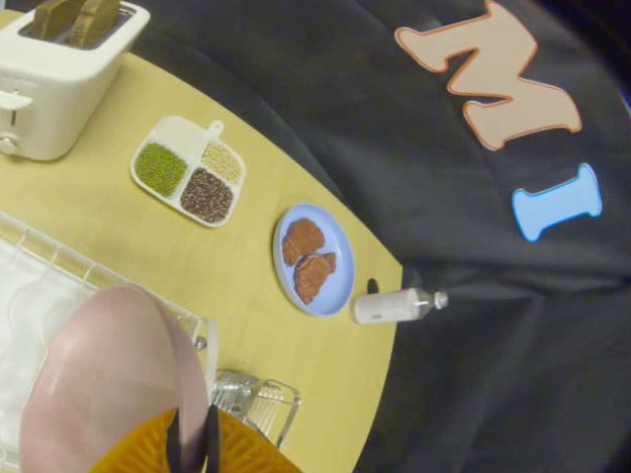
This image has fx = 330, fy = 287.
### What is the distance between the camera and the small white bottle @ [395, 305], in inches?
Somewhere near 22.7in.

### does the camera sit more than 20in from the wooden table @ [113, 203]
no

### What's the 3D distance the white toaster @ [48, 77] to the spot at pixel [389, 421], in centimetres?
Estimated: 117.8cm.

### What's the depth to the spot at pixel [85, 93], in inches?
9.2in.

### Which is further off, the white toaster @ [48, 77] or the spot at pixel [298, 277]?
The spot at pixel [298, 277] is further.

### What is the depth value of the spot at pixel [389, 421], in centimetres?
It's 88.7cm away.

